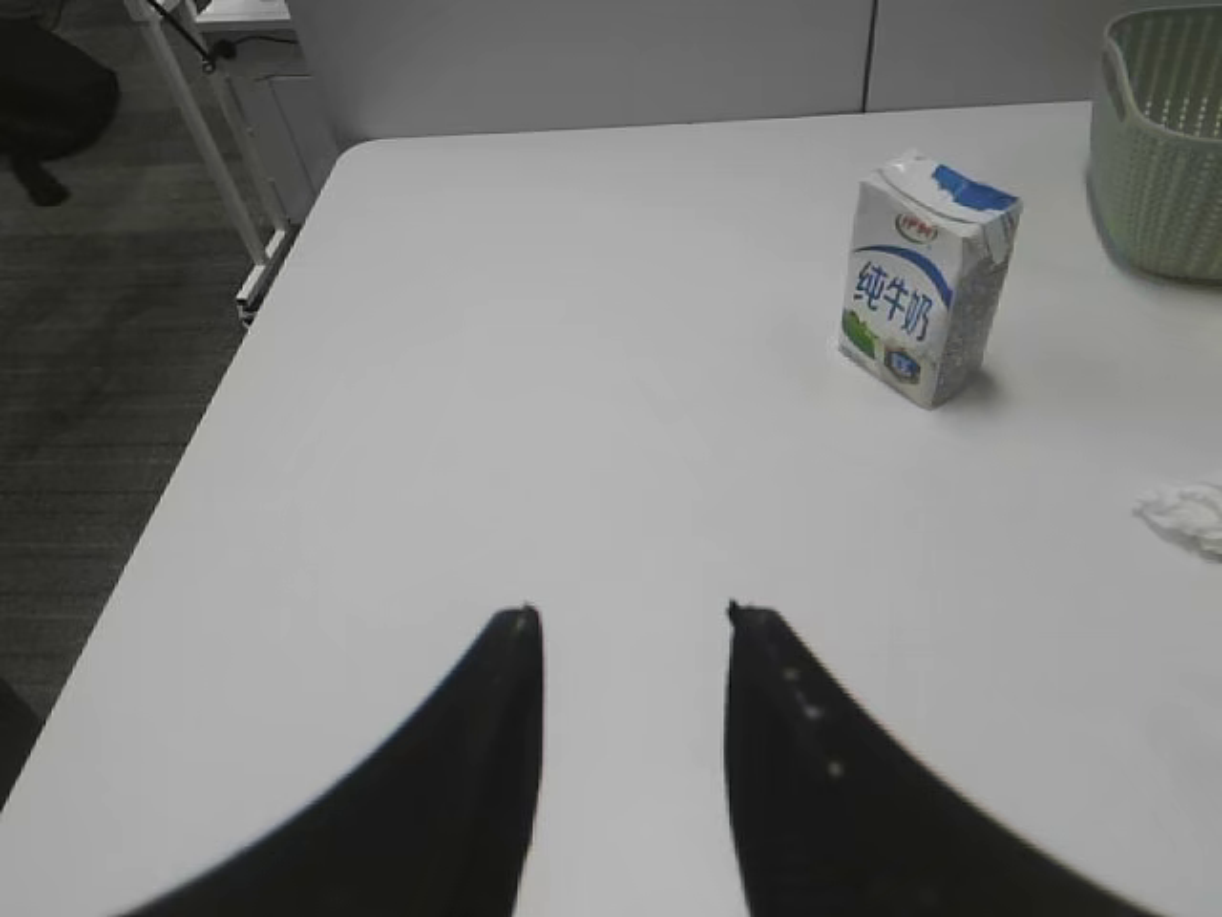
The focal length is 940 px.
Input: What's the real length of the white-and-blue carton, longest dimension?
Options: 10.7 cm | 20.8 cm | 5.5 cm
Output: 10.7 cm
Input: Looking at the picture, what's the actual width of the white-and-blue carton?
Options: 4.3 cm | 7.0 cm
Output: 7.0 cm
Input: depth of the white-and-blue carton
Options: 291.5 cm | 153.4 cm | 80.7 cm | 42.5 cm
Output: 42.5 cm
